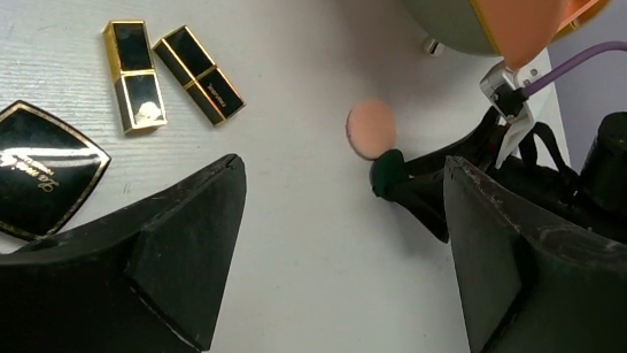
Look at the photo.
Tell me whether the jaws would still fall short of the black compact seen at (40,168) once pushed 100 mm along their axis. no
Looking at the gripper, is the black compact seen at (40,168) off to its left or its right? left
